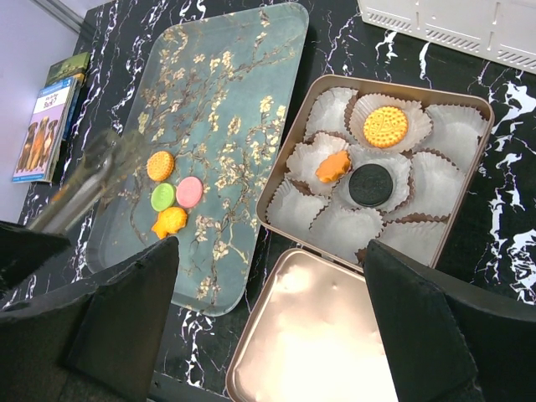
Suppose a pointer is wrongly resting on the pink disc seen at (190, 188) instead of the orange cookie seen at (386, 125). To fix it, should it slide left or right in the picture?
right
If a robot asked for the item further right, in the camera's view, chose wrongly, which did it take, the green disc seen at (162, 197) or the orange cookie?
the green disc
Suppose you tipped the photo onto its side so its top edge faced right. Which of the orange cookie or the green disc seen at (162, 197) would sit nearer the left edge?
the green disc
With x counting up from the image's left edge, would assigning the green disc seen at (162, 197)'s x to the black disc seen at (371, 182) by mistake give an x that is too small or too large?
too small
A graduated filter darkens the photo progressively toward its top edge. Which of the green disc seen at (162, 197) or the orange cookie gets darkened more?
the orange cookie
